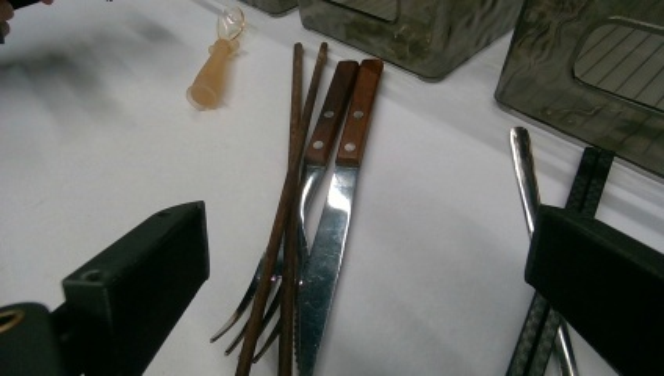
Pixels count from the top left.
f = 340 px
real distance the point at 85,237 to the point at 458,215 - 193 millimetres.
the knife at pixel 332,227 z-depth - 163 millimetres.
the point at 458,215/the point at 362,137 farther from lens - The point at 362,137.
